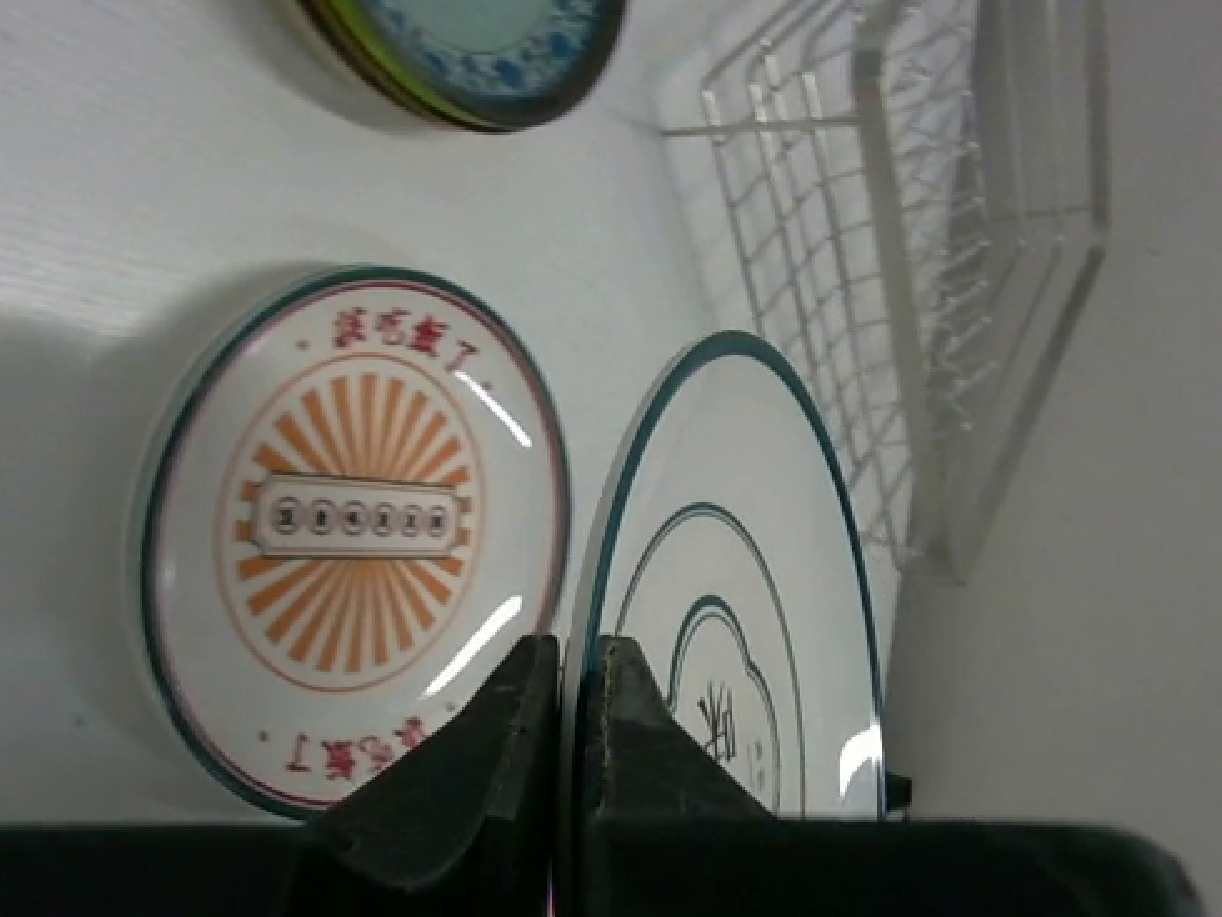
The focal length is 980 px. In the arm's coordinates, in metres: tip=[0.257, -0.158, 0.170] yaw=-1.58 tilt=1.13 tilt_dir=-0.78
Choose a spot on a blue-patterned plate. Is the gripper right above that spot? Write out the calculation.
Blue-patterned plate: pixel (466, 13)
Going straight down, the gripper lands at: (34, 550)
Error right in the image ≈ 0.129 m
Error up in the image ≈ 0.153 m
Image right, in the arm's axes = (cos(yaw), sin(yaw)) = (cos(-1.58), sin(-1.58)) = (-0.009, -1.000)
Image up, in the arm's axes = (-sin(yaw), cos(yaw)) = (1.000, -0.009)
Move = error right × image right + error up × image up = 0.129 × (-0.009, -1.000) + 0.153 × (1.000, -0.009) = (0.152, -0.130) m
Goal = tip + move = (0.257, -0.158) + (0.152, -0.130) = (0.409, -0.288) m
Length of the move = √(0.152² + (-0.130)²) = 0.200 m
Lined up (within 0.02 m)? 0.200 ≥ 0.02, so no
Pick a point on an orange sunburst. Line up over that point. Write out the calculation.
Orange sunburst: pixel (358, 613)
Going straight down, the gripper lands at: (34, 550)
Error right in the image ≈ 0.097 m
Error up in the image ≈ -0.036 m
Image right, in the arm's axes = (cos(yaw), sin(yaw)) = (cos(-1.58), sin(-1.58)) = (-0.009, -1.000)
Image up, in the arm's axes = (-sin(yaw), cos(yaw)) = (1.000, -0.009)
Move = error right × image right + error up × image up = 0.097 × (-0.009, -1.000) + (-0.036) × (1.000, -0.009) = (-0.037, -0.097) m
Goal = tip + move = (0.257, -0.158) + (-0.037, -0.097) = (0.220, -0.255) m
Length of the move = √((-0.037)² + (-0.097)²) = 0.104 m
Lined up to begin with (within 0.02 m)? 0.104 ≥ 0.02, so no
